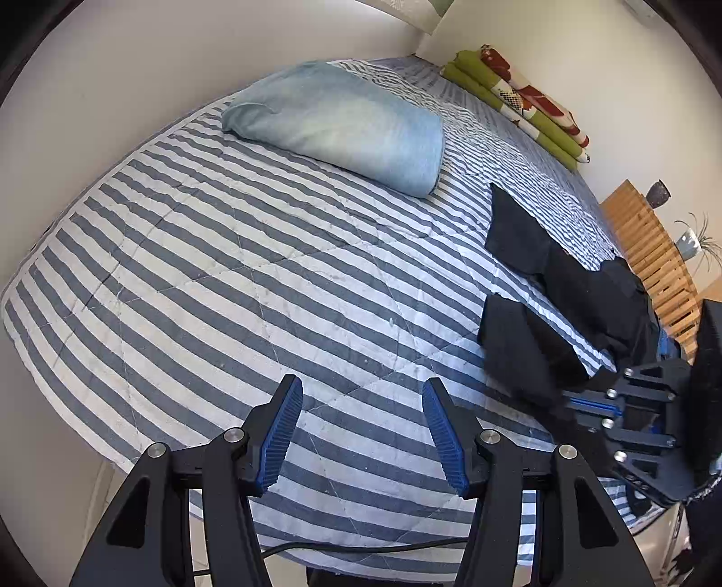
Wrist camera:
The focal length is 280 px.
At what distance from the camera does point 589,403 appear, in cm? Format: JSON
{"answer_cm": 15}
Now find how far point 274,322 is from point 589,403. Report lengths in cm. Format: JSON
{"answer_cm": 24}
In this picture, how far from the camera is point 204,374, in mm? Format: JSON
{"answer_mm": 153}
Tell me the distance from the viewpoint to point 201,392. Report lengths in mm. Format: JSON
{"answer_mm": 147}
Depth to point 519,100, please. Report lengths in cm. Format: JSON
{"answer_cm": 97}
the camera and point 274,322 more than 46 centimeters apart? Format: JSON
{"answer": false}
